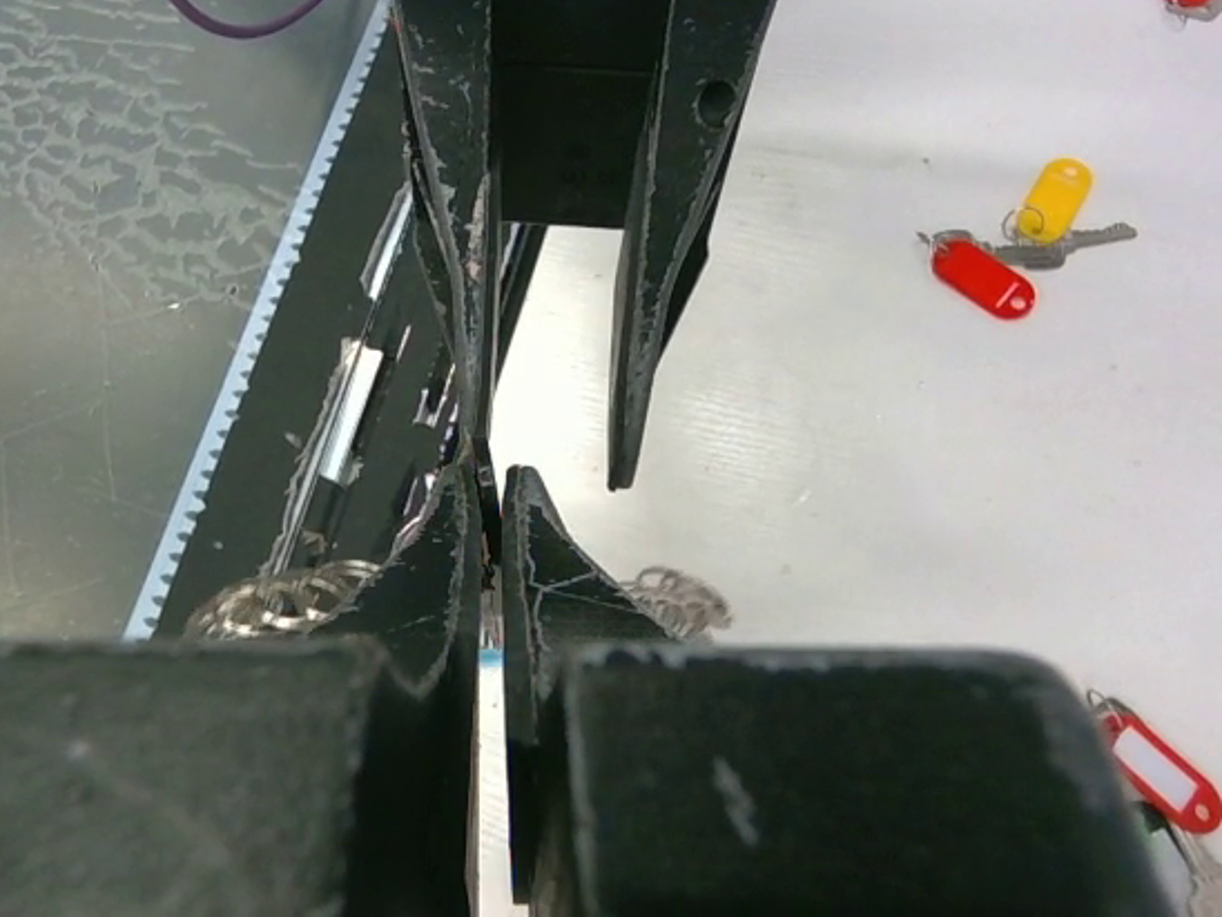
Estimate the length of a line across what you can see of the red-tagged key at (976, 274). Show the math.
Actual size ≈ 5.0 cm
Endpoints: (935, 245), (1029, 311)
Size in pixels = √((1029 - 935)² + (311 - 245)²) = 115 px
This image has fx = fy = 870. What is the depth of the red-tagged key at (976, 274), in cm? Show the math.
Distance = focal length · actual size / size in pixels = 870 · 5.0 / 115 = 37.8 cm
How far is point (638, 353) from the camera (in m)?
0.178
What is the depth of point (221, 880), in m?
0.030
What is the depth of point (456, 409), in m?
0.430
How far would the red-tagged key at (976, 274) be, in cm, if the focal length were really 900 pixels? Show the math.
Distance = focal length · actual size / size in pixels = 900 · 5.0 / 115 = 39.1 cm
